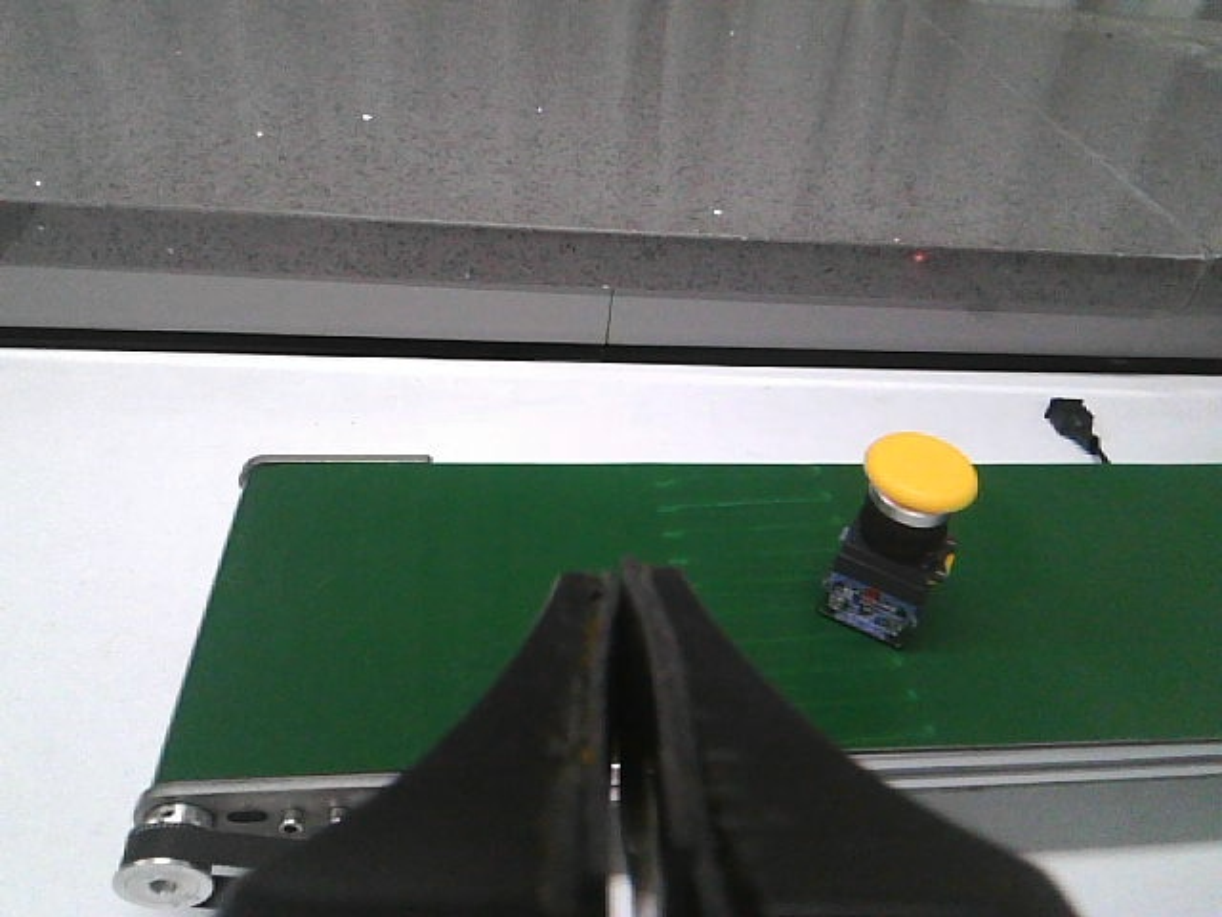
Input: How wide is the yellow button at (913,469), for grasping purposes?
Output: About 0.037 m
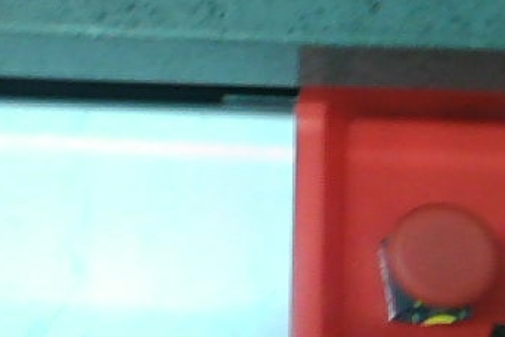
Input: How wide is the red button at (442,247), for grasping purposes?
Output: About 0.037 m
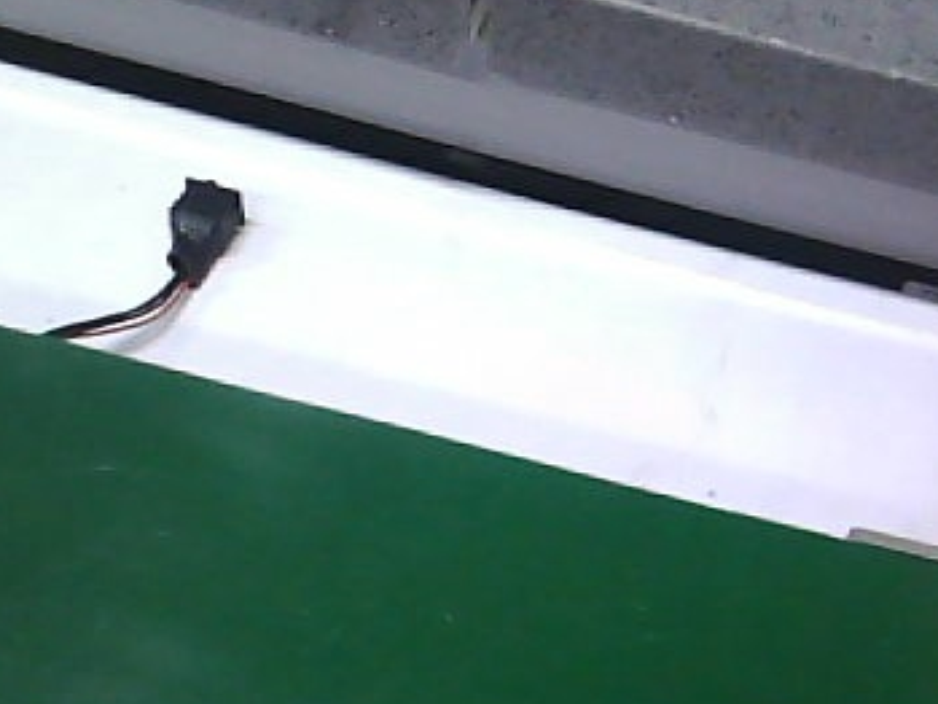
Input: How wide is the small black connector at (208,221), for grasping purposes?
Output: About 0.022 m
